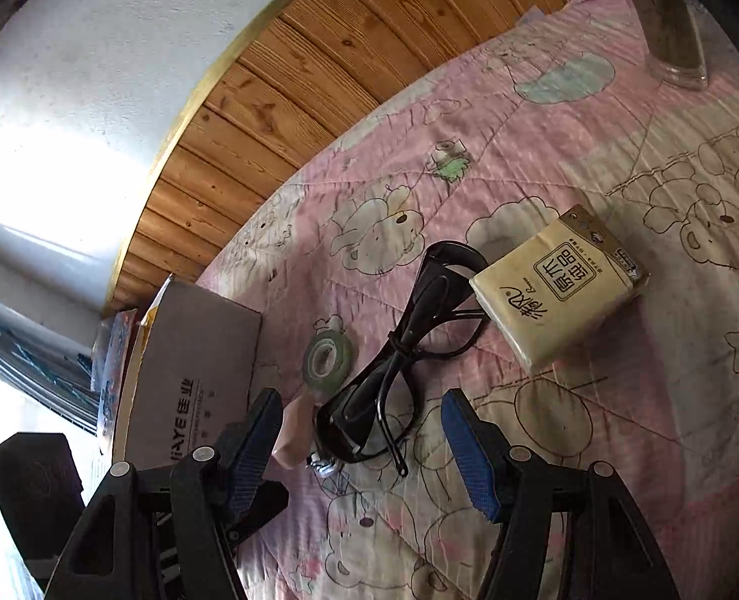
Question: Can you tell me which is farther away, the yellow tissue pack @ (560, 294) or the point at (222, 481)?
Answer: yellow tissue pack @ (560, 294)

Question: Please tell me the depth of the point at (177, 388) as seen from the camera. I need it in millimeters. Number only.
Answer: 240

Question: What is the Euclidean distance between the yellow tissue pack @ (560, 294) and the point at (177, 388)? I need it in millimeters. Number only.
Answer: 304

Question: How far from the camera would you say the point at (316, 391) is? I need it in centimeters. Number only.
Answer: 23.4

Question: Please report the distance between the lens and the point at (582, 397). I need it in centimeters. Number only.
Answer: 11.1

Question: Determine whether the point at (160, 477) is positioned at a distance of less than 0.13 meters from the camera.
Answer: yes

